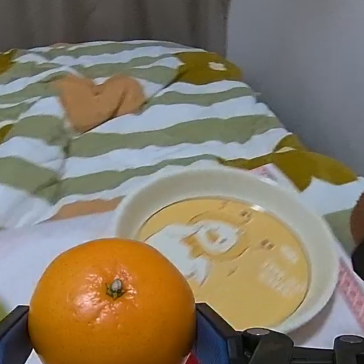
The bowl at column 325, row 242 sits 37.6 centimeters from the camera.
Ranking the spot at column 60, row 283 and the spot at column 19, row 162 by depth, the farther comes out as the spot at column 19, row 162.
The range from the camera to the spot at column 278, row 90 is 120.9 centimeters.
